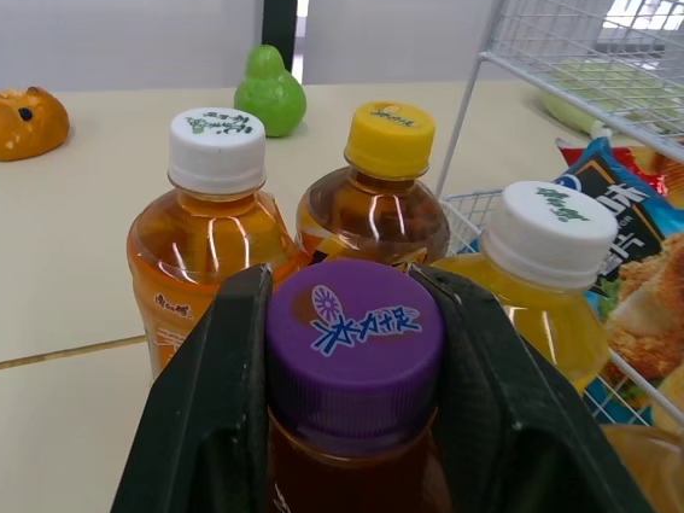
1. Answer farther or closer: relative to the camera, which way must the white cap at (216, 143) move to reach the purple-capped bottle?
Closer.
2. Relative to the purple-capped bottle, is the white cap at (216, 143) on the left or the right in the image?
Left.
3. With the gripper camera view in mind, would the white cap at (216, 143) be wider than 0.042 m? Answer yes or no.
No.
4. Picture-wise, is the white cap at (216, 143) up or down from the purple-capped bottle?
Up.
